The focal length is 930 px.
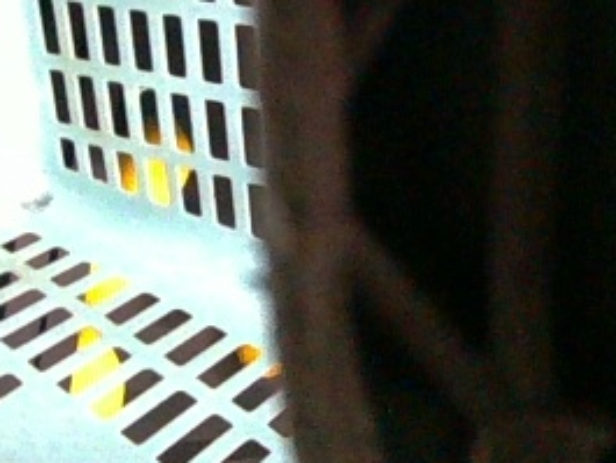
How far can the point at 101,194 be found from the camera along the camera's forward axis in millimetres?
330

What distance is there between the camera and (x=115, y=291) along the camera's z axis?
1.028 feet

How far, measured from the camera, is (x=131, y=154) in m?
0.32

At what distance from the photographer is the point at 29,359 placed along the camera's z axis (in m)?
0.30

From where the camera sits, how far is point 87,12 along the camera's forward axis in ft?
0.97

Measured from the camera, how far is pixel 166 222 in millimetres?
318

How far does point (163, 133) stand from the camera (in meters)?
0.30
